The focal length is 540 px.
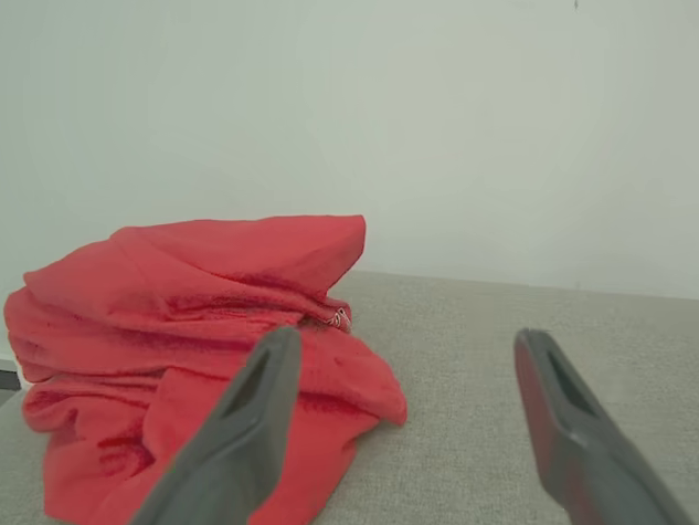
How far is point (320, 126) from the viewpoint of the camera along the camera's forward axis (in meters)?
0.664

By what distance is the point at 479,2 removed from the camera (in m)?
0.590

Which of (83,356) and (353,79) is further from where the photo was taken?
(353,79)

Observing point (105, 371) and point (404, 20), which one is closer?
point (105, 371)

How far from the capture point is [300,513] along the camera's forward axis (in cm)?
23.9

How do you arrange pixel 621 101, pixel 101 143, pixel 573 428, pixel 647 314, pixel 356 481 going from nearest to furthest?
pixel 573 428 → pixel 356 481 → pixel 647 314 → pixel 621 101 → pixel 101 143

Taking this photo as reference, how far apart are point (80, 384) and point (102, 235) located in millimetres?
539

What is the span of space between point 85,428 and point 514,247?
539 mm

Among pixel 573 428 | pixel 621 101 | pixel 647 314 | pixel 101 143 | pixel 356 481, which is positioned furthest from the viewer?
pixel 101 143

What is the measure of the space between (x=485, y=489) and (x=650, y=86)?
52.2 cm

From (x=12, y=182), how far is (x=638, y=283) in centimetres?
84.8

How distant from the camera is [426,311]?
43.6 cm

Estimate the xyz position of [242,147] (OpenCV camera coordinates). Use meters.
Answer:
(-0.132, -0.141, 0.690)

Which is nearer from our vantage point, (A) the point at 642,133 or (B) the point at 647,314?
(B) the point at 647,314

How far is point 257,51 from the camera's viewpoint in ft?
2.129

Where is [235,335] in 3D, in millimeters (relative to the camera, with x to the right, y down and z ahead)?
(-59, 38, 276)

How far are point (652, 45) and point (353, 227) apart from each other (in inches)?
17.88

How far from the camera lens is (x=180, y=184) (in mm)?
720

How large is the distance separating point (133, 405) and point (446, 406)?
177 millimetres

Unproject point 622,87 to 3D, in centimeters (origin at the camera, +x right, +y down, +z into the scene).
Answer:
(30.2, -19.4, 58.8)

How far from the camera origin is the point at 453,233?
676 mm

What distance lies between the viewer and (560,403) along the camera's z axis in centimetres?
8.2

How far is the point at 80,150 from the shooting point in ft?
2.395
